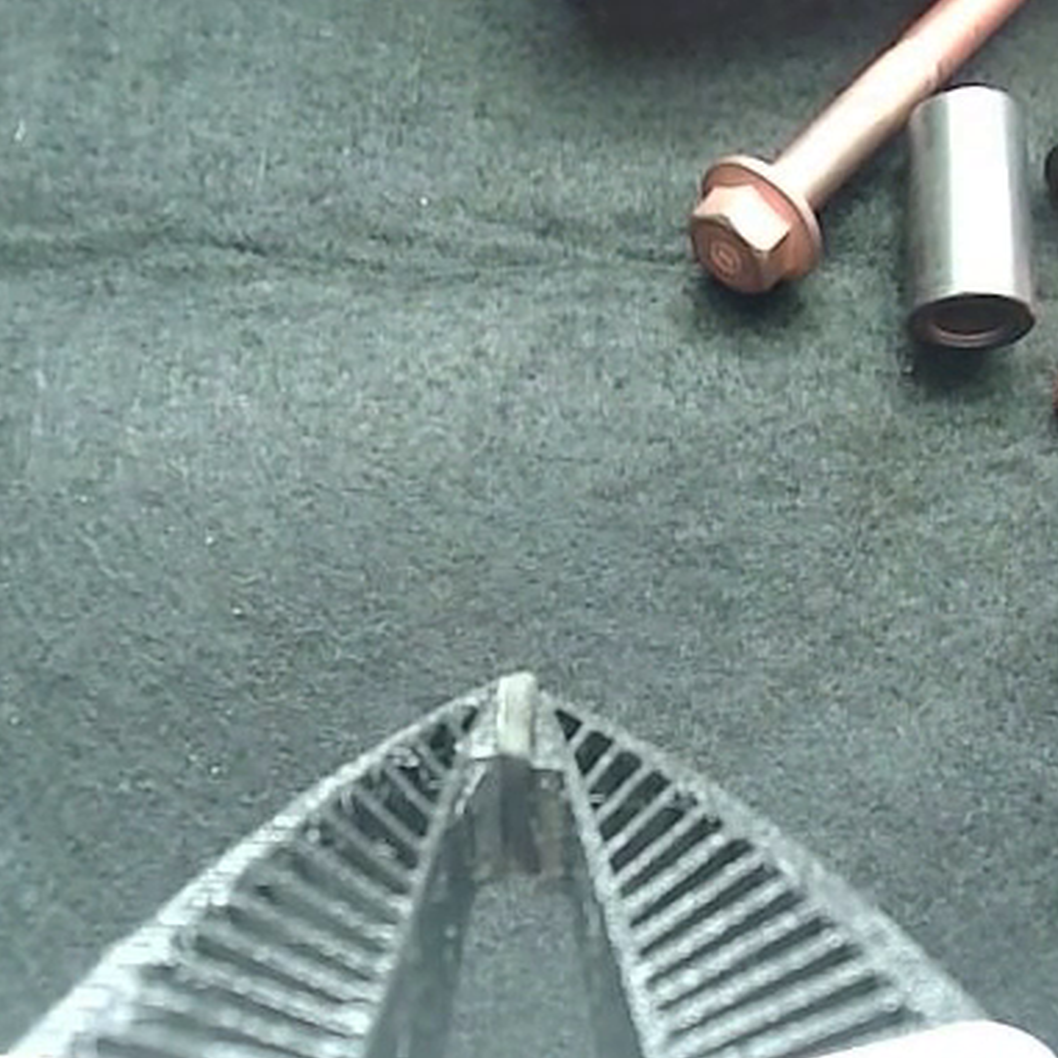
Prompt: Hey, how wide's the sleeves?
Response: 1.6 cm

Prompt: how big is the sleeves lengthwise
A) 1.7 cm
B) 2.5 cm
C) 3.6 cm
Response: C) 3.6 cm

Prompt: how far the bolts located at (876, 104) from the sleeves located at (967, 217)
Response: 2.3 cm

Prompt: Find the distance between the sleeves and the camera.
A) 16.8 cm
B) 35.4 cm
C) 24.4 cm
D) 11.6 cm
Response: A) 16.8 cm

